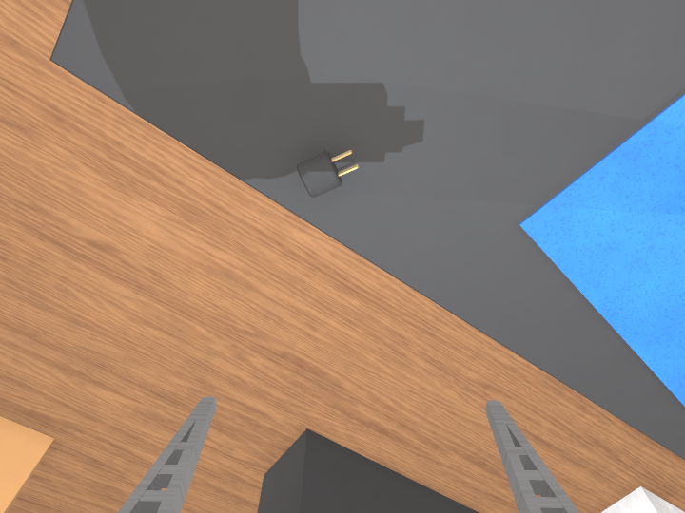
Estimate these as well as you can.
Q1. what depth is the charger @ (x=322, y=173) at
Reply in plain English.
A1. 35.7 cm.

Q2. what depth is the surface at (x=463, y=420) at
Reply in plain English.
A2. 139.7 cm.

Q3. what depth is the surface at (x=479, y=96) at
Reply in plain English.
A3. 35.2 cm.

Q4. what depth is the surface at (x=84, y=145) at
Reply in plain English.
A4. 101.4 cm.

Q5. what depth is the surface at (x=165, y=289) at
Reply in plain English.
A5. 118.4 cm.

Q6. what depth is the surface at (x=600, y=336) at
Reply in plain English.
A6. 45.6 cm.

Q7. How far away does the surface at (x=534, y=304) sit from the point where this was shot? Reply in plain English.
A7. The camera is 43.8 cm from the surface at (x=534, y=304).

